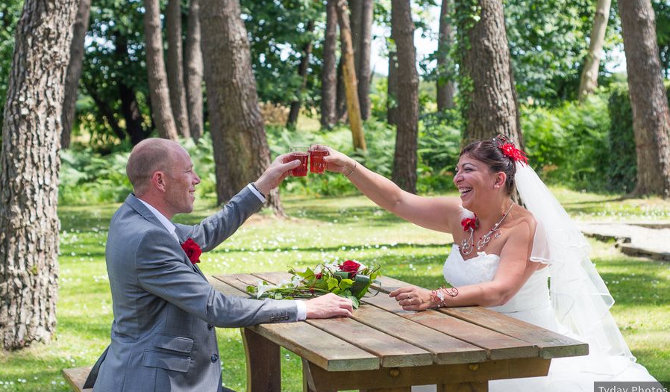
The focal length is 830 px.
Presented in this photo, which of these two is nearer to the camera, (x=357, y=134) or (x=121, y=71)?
(x=357, y=134)

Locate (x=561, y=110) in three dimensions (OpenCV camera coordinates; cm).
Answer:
(655, -246, 2406)

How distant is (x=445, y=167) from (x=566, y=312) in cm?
1711

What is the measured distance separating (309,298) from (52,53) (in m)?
3.66

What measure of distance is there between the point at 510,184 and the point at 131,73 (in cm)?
2778

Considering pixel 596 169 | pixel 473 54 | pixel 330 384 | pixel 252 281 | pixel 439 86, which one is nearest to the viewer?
pixel 330 384

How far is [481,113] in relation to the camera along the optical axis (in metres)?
11.7

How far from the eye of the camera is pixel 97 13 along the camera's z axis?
94.4ft

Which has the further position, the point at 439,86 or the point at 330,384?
the point at 439,86

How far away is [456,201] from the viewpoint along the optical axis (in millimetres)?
5287

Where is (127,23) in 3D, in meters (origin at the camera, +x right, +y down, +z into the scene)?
(-7.39, -6.13, 29.53)

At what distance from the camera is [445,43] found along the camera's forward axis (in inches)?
969

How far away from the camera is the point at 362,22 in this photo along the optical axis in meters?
26.5

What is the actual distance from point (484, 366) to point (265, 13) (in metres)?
27.3

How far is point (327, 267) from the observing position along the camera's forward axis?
429 cm

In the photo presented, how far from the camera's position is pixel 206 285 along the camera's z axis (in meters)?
3.69

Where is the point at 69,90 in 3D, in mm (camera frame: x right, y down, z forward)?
(-6777, -2680, 21150)

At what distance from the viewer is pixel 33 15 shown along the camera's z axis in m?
6.61

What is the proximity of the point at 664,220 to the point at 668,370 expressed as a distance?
8.50 metres

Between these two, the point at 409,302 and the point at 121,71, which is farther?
the point at 121,71

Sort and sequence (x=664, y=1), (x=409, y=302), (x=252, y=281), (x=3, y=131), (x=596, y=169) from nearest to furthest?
(x=409, y=302)
(x=252, y=281)
(x=3, y=131)
(x=596, y=169)
(x=664, y=1)

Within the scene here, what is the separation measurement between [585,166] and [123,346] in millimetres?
19965

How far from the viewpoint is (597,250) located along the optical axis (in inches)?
457
